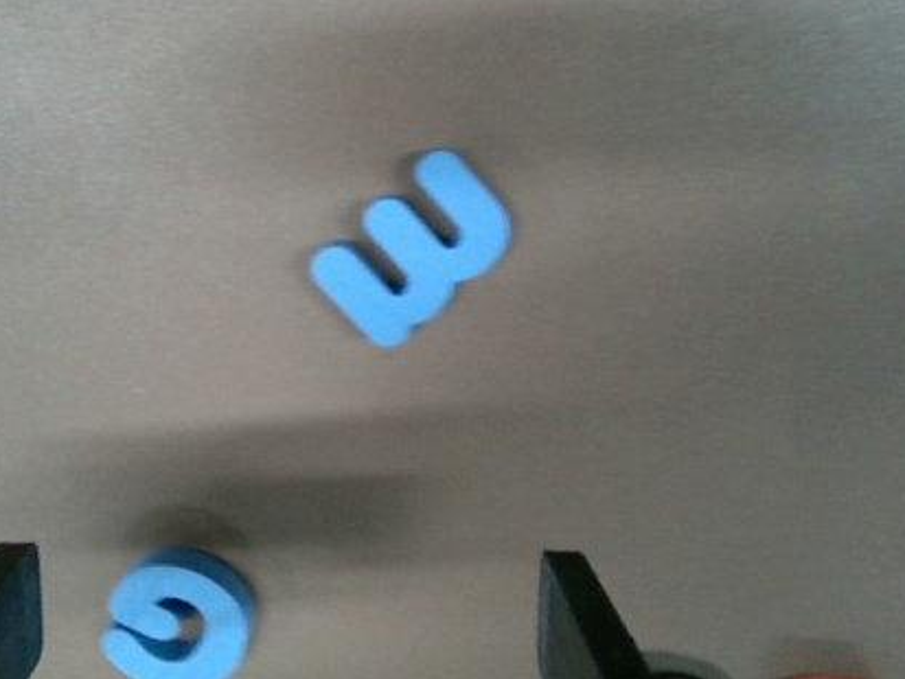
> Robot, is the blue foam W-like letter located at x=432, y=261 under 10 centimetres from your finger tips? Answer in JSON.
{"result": true}
